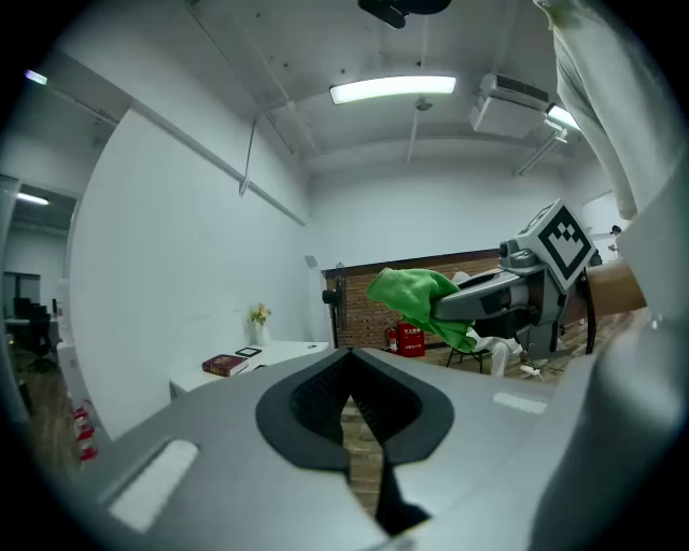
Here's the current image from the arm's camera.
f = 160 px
Checking: how far is the point at (280, 139) from the cloth at pixel (415, 294), in centimetres? No need to be exact. Leave out the unit.
242
Checking: how far is the point at (362, 156) from the point at (430, 181), in centimetres? No need to be exact. Leave out the unit.
112
Checking: how far is the point at (322, 206) from the point at (347, 295), in centimetres? No need to be exact. Leave out the unit.
147
Checking: how far is the point at (257, 329) from the point at (402, 157), in centimetres? No need to be exact. Leave out the unit.
302
How far is the cloth at pixel (415, 294) from me, looking through this camera, in centimetres? No need to be exact. Leave out the unit.
15
What's the z-distance of the point at (347, 295) from the camera, in centimetres? No need to be exact. Leave out the unit.
249
which one is more distant the point at (362, 156) or the point at (257, 329)
point at (362, 156)
Can you see whether the point at (280, 139) or the point at (430, 181) is farther from the camera?
point at (430, 181)
